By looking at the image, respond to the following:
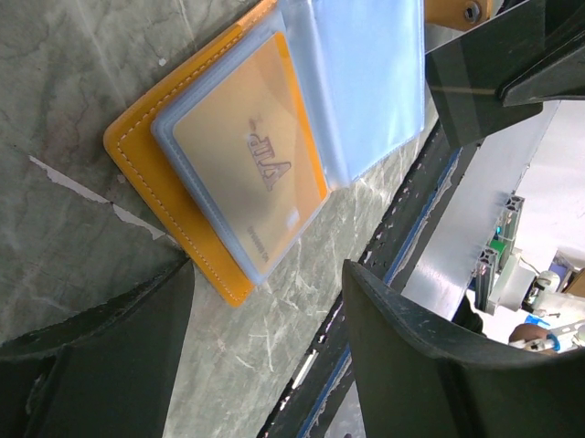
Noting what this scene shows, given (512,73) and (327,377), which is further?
(327,377)

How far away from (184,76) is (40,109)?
0.04 m

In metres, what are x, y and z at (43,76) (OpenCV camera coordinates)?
(-0.059, -0.034, 0.092)

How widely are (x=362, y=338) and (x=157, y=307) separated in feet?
0.19

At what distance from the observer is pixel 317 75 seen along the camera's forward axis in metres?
0.15

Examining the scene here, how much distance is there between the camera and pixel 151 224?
13.2 centimetres

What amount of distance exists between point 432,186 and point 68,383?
1.101 feet

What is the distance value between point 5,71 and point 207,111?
0.05m

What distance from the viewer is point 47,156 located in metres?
0.10

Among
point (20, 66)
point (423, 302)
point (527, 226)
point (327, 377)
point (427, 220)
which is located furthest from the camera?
point (527, 226)

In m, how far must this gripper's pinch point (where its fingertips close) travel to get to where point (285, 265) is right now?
0.06

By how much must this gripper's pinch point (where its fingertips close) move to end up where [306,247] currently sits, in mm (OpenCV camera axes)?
(18, -2, 71)

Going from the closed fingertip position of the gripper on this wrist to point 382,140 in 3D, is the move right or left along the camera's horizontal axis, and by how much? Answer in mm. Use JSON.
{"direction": "right", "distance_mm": 56}

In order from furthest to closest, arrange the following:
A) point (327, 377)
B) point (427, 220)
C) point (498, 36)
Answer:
1. point (427, 220)
2. point (327, 377)
3. point (498, 36)

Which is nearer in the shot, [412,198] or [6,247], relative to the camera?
[6,247]

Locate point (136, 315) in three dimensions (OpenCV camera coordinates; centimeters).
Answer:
(-3.7, 2.3, 9.2)

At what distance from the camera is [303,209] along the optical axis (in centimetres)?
18.4

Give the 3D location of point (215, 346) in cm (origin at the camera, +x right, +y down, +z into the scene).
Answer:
(-3.7, 6.1, 18.7)

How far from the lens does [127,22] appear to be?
0.10 metres

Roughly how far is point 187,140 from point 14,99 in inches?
1.77

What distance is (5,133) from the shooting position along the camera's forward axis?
9.0 cm

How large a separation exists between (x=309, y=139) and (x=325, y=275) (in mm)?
111

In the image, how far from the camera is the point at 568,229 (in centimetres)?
184.0

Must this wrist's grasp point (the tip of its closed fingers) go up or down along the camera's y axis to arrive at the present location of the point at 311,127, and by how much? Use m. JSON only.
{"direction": "up", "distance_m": 0.057}

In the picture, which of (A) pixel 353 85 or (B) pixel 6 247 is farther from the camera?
(A) pixel 353 85

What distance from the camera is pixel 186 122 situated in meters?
0.12

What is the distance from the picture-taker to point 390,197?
0.947 ft
